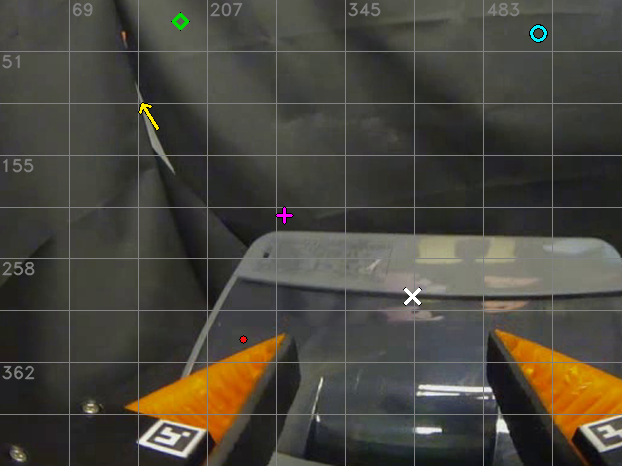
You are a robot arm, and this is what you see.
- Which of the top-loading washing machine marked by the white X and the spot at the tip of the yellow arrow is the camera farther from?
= spot at the tip of the yellow arrow
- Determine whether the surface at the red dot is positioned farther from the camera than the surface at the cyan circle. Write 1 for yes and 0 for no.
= 0
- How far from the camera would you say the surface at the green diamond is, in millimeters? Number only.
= 575
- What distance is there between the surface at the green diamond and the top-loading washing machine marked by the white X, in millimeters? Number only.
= 624
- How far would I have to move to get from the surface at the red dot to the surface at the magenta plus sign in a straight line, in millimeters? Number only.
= 509
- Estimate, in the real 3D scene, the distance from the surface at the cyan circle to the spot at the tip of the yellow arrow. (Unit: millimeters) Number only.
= 744
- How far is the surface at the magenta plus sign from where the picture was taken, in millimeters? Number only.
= 830
